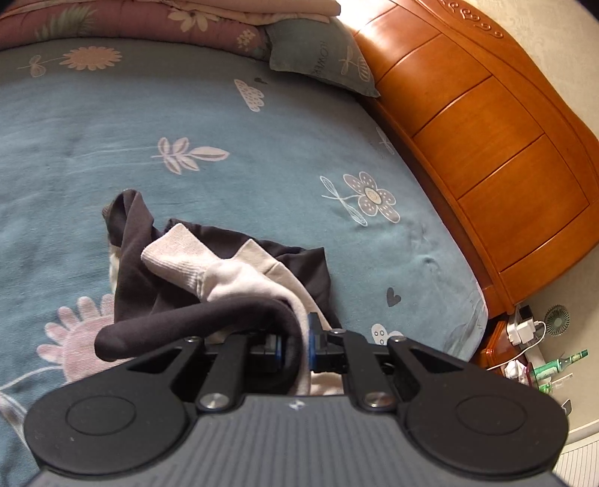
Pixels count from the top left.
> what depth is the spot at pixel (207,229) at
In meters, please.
From where the picture was taken, the spot at pixel (207,229) is about 0.334 meters away.
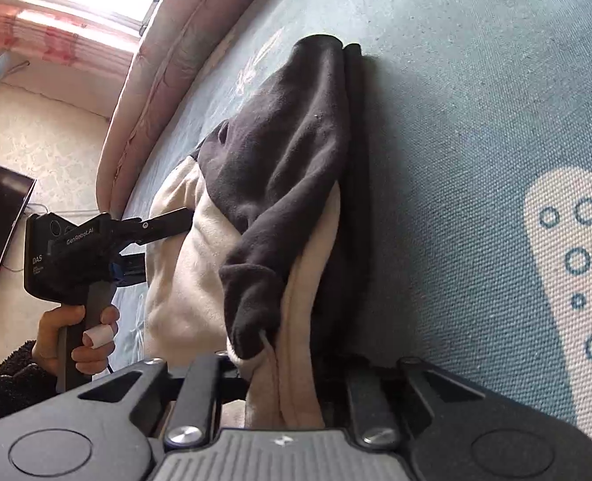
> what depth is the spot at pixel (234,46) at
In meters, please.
From where the picture was taken, the spot at pixel (234,46) is about 0.555 meters away.
